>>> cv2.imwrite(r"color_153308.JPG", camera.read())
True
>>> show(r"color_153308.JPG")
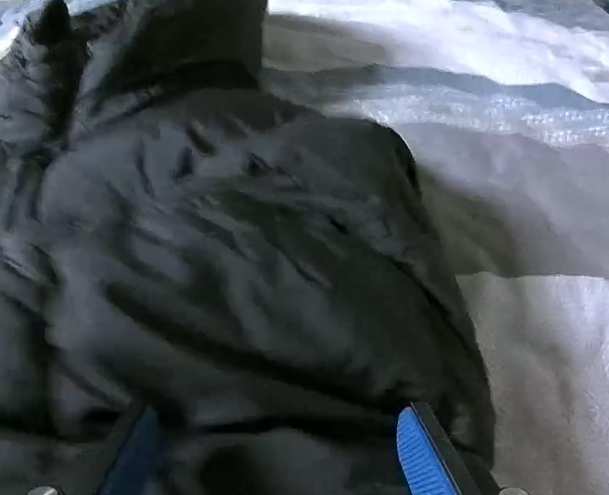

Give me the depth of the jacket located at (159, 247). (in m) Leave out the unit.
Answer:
0.136
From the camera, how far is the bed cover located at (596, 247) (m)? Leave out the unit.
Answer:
0.261
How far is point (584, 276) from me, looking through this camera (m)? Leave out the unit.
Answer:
0.245
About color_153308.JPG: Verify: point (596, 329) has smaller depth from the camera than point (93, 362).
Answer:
No
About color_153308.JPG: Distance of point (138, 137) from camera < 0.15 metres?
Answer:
No
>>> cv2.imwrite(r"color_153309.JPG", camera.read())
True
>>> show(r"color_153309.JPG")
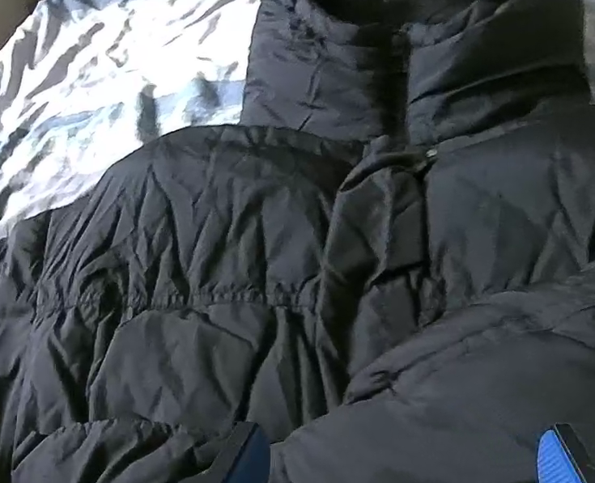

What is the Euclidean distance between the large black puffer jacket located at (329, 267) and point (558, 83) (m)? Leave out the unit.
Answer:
0.219
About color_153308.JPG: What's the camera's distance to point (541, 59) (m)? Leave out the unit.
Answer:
0.466
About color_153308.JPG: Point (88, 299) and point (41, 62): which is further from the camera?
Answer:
point (41, 62)
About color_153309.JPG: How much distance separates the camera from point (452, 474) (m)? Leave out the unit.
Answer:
0.155
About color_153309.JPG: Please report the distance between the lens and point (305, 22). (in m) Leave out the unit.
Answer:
0.382
